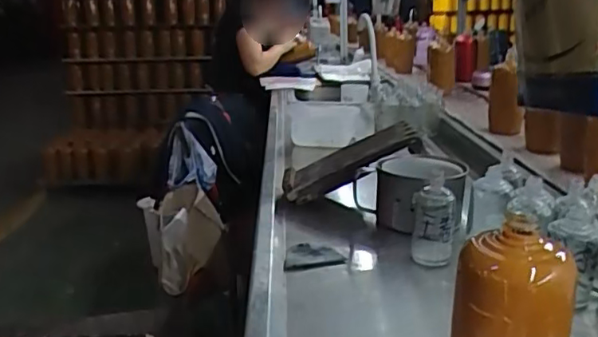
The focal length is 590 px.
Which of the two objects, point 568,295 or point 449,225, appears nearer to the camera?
point 568,295

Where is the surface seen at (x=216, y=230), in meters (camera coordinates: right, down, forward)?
(-0.187, 0.140, 1.327)

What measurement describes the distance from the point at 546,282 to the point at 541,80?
6.30 inches

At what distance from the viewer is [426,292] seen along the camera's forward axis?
0.72 meters

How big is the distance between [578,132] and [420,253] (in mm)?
466

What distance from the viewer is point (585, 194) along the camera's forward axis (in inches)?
30.85

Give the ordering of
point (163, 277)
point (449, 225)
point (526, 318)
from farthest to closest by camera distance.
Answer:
point (163, 277), point (449, 225), point (526, 318)

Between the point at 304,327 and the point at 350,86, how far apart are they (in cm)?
186.9

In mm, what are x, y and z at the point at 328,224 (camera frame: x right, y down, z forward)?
(48, 89, 936)

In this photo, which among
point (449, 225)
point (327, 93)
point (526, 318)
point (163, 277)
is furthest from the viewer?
point (327, 93)

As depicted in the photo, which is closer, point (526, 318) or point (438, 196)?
point (526, 318)

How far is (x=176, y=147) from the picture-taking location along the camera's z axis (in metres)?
1.31

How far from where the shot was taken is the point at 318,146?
4.690 ft

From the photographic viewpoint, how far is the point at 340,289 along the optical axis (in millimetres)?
720

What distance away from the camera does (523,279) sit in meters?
0.42

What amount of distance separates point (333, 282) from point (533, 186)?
0.992 feet

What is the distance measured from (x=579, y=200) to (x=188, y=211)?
826 mm

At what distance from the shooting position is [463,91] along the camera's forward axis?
2.15 m

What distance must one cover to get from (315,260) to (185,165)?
62.3 centimetres

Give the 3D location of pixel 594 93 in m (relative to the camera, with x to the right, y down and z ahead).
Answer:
(0.199, -0.050, 0.394)

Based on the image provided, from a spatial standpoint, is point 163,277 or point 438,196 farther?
point 163,277

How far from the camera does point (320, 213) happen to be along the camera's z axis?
0.98m

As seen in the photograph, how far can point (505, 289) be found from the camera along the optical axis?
0.41 metres
